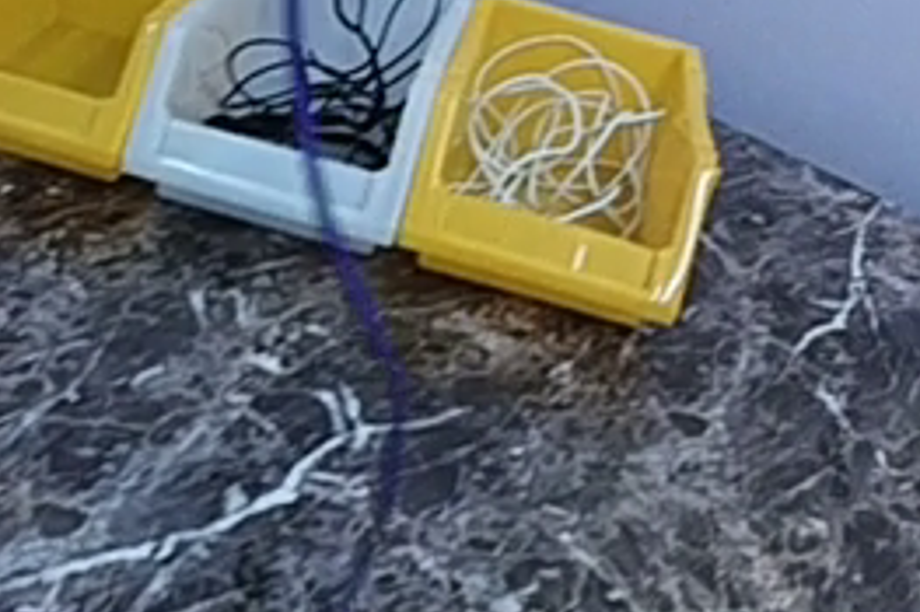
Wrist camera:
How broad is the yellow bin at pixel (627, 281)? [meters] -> 0.120 meters, roughly.
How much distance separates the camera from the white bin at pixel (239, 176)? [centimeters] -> About 50.8 centimeters from the camera.
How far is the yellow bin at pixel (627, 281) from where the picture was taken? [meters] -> I'd say 0.472 meters.
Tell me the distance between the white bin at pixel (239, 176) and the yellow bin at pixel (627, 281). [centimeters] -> Around 16.7 centimeters.
